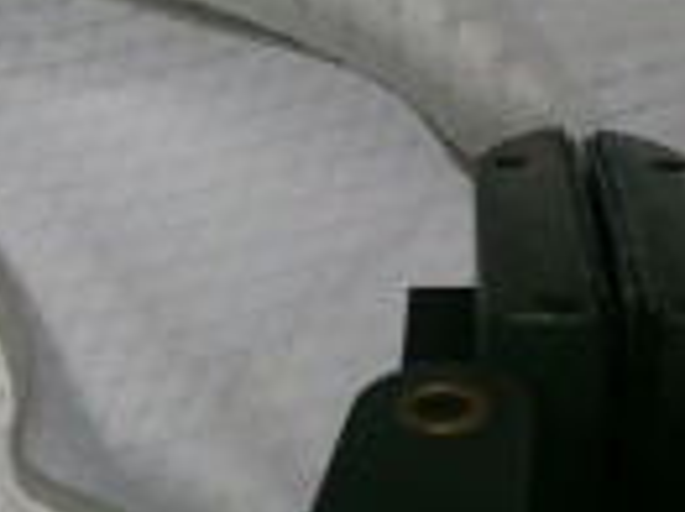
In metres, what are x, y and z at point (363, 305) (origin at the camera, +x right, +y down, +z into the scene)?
(0.004, 0.009, 0.203)

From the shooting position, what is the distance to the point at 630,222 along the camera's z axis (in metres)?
0.09

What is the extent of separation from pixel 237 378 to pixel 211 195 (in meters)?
0.03

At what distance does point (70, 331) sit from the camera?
0.679ft

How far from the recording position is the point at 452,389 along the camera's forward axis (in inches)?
2.94

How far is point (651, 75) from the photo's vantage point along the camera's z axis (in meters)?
0.21

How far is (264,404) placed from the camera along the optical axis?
20.1 cm

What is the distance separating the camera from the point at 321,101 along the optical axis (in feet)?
0.68

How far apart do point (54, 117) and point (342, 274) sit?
0.198 ft

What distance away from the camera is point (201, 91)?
0.691 ft

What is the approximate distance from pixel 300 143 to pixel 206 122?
0.058 feet

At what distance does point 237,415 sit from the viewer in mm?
201

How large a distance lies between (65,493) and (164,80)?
0.242ft

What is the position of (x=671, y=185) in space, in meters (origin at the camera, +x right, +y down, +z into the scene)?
(0.029, -0.006, 0.097)

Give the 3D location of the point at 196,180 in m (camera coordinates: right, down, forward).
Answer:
(-0.026, -0.014, 0.210)

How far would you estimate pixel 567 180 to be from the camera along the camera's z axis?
10.1 cm
